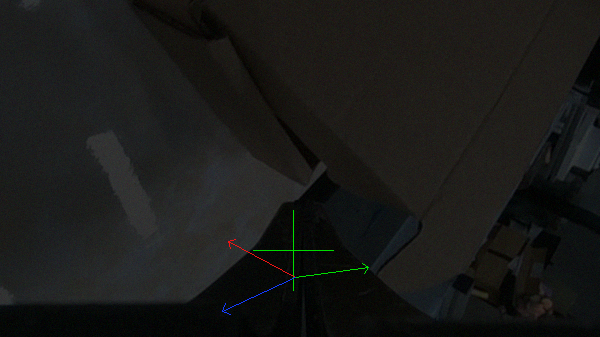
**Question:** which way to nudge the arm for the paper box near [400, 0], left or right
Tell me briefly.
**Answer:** Right!

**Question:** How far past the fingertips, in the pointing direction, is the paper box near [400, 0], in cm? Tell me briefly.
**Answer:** 2.9 cm from the fingertips.

